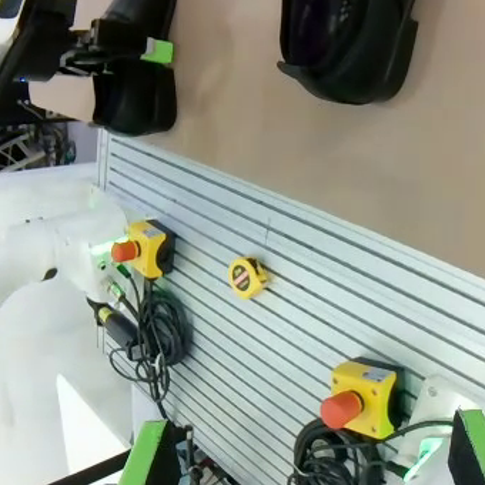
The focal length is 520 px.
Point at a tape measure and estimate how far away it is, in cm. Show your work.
Position in the image: (246, 271)
Endpoints: (236, 259), (258, 293)
Size in the image = sqrt((258 - 236)^2 + (293 - 259)^2) = 40 px
Physical size: about 6.1 cm
Depth = focal length * physical size / size in the image = 520 * 6.1 / 40 = 79.3 cm
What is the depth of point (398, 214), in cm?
42.6
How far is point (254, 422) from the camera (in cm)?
85.4
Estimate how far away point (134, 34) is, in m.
0.486
